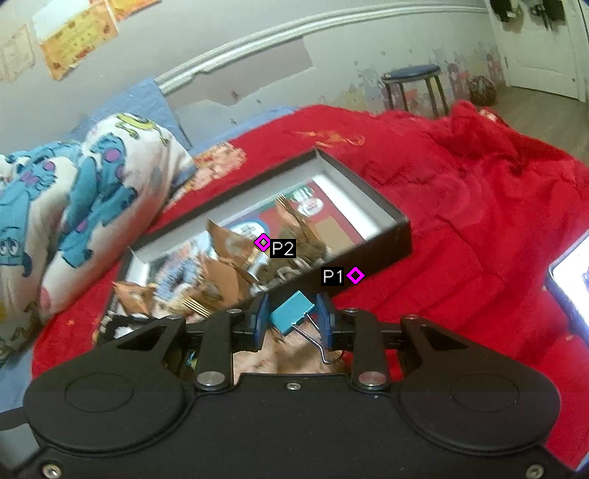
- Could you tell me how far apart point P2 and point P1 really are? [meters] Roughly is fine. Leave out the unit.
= 0.13
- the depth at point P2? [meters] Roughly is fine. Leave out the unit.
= 0.30
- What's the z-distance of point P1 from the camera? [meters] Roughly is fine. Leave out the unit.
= 0.20
